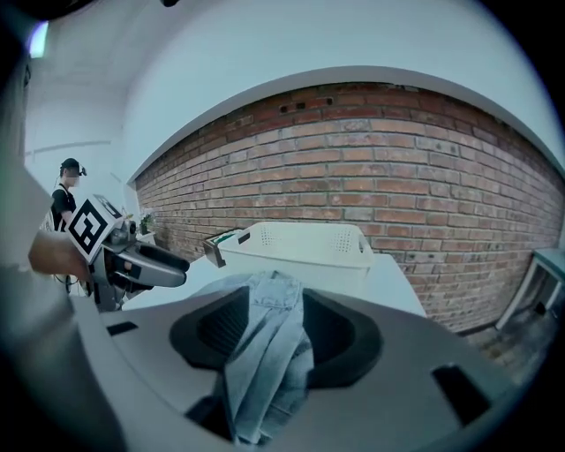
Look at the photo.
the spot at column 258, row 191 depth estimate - 0.621m
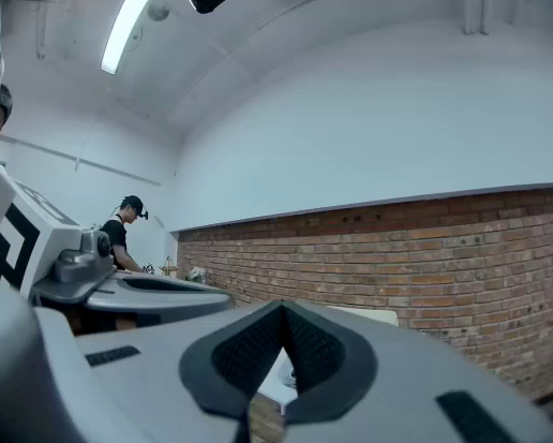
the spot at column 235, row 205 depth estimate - 1.295m
